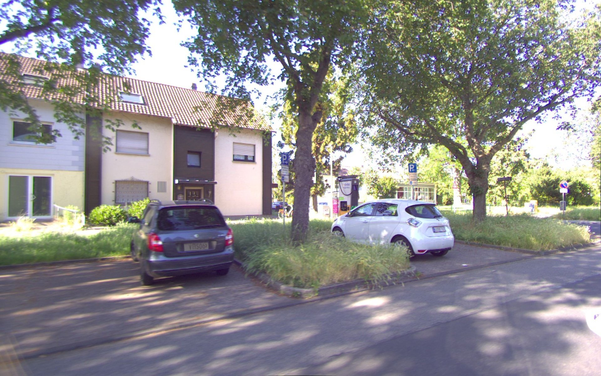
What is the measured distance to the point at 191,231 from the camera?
211 inches

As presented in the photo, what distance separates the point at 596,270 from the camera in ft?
21.4

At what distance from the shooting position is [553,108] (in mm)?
13488

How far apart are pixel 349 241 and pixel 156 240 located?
446cm

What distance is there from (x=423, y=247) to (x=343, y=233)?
2119 millimetres

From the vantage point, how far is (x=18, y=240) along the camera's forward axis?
8.35m

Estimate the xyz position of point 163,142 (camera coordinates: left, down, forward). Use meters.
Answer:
(9.09, -2.98, 20.08)

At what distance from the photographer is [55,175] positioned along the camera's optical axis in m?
17.0

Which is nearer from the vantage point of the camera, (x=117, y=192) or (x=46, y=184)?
(x=117, y=192)

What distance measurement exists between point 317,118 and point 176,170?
13840 millimetres

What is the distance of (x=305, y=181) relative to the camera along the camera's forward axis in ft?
27.3

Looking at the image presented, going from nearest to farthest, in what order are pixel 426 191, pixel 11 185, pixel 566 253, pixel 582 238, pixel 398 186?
pixel 566 253 → pixel 582 238 → pixel 11 185 → pixel 398 186 → pixel 426 191

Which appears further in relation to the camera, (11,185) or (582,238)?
(11,185)

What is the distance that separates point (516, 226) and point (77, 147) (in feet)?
71.3

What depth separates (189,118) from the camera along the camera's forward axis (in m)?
20.3

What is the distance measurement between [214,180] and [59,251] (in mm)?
12990

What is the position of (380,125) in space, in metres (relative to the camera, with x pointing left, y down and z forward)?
(-4.40, -3.53, 17.57)

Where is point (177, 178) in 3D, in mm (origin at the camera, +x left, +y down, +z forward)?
(7747, -680, 19131)

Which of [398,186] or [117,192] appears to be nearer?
[117,192]

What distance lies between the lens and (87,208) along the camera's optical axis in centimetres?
1761

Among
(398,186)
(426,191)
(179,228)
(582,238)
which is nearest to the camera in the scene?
(179,228)

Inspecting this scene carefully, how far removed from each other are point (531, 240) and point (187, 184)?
18221mm

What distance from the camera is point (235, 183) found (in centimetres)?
2279
